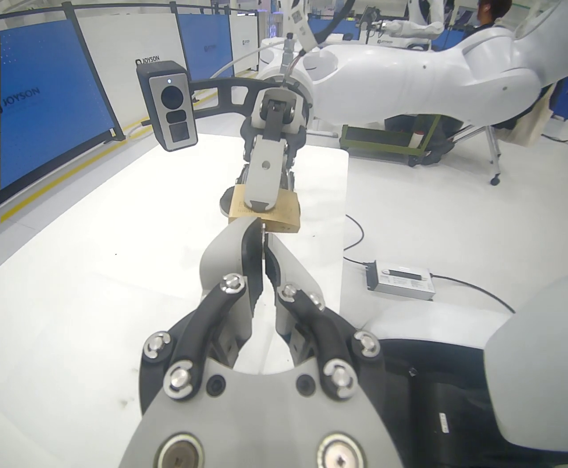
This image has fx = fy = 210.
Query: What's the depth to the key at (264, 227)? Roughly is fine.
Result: 13cm.
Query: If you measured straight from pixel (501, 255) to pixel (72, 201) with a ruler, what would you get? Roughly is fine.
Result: 285cm.
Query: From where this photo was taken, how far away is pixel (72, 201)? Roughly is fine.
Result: 147cm.
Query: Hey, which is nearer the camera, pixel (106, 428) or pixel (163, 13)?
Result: Pixel (106, 428).
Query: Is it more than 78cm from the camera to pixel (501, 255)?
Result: Yes.
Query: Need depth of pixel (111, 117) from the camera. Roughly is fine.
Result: 202cm.
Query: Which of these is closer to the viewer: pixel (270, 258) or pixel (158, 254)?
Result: Pixel (270, 258).
